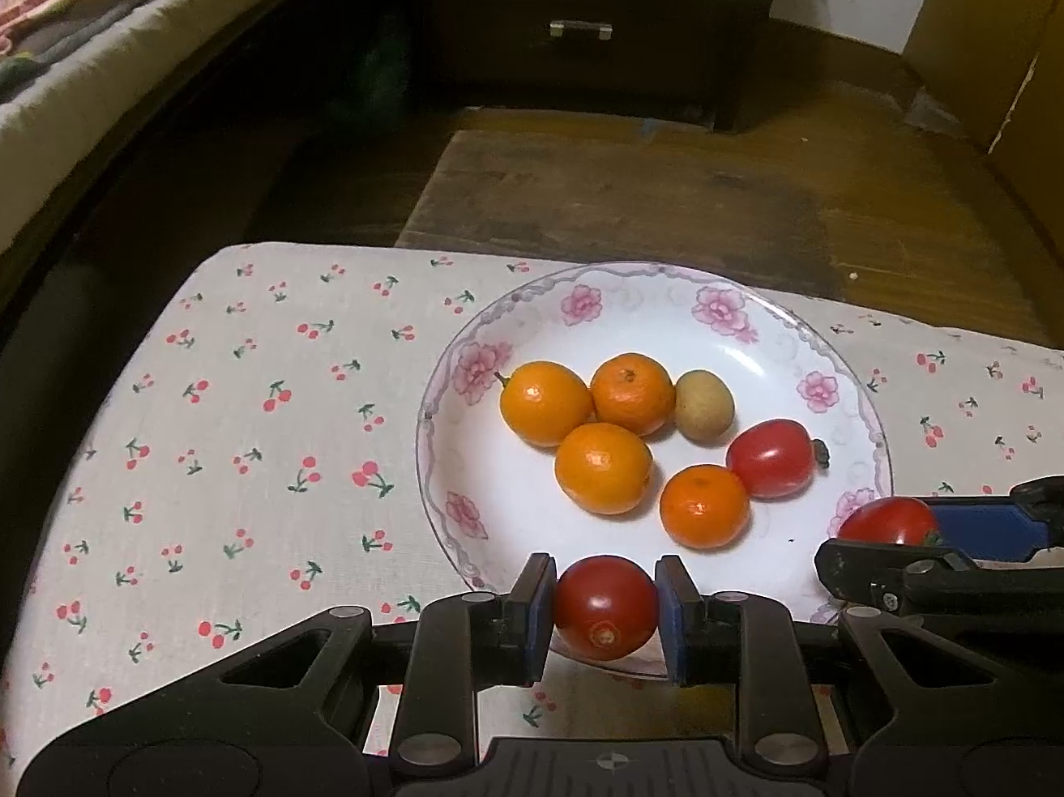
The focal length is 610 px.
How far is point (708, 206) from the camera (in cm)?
38.3
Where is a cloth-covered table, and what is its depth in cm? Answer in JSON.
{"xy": [232, 452], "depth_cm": 23.2}
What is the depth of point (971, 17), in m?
0.813
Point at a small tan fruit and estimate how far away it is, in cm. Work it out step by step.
Position in the image: (702, 405)
Opposite edges: (703, 444), (706, 371)
Apparent size = √((706 − 703)² + (444 − 371)²) = 73 px
Actual size ≈ 3.0 cm
Distance = focal length × actual size / apparent size = 610 × 3.0 / 73 = 25.1 cm
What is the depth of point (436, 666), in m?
0.081
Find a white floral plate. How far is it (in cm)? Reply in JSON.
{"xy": [776, 338], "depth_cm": 27.1}
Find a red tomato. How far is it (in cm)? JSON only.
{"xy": [605, 605], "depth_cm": 13.9}
